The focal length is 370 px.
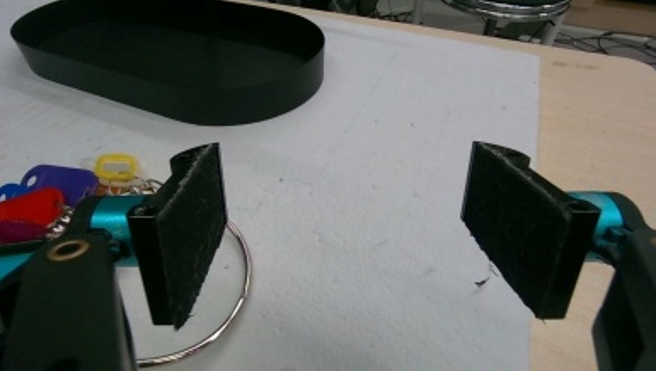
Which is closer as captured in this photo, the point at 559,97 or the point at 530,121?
the point at 530,121

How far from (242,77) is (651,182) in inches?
11.88

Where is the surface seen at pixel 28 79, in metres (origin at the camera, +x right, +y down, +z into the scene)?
(-0.260, -0.093, 0.310)

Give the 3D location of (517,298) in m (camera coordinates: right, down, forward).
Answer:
(0.085, 0.051, 0.170)

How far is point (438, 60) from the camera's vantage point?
1.128 ft

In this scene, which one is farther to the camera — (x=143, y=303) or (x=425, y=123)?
(x=425, y=123)

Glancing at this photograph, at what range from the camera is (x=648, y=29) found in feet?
6.572

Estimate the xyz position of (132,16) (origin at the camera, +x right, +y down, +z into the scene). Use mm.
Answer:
(-218, -188, 401)

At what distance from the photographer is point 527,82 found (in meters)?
0.318

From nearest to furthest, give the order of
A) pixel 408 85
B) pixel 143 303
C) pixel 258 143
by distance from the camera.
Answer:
1. pixel 143 303
2. pixel 258 143
3. pixel 408 85

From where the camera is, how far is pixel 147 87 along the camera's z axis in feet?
0.840

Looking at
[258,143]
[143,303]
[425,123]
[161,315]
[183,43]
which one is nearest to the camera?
[161,315]

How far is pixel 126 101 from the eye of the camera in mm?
277

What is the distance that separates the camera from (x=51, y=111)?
0.900 ft

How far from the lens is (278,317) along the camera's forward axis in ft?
0.525

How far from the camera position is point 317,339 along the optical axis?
15.4cm

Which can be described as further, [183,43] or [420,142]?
[183,43]

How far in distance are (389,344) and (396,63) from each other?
0.850 feet

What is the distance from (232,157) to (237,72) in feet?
0.388

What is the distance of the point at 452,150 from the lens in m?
0.247

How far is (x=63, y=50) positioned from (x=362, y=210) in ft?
1.130

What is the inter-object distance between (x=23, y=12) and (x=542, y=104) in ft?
1.872

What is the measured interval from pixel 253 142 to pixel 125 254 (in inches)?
7.11
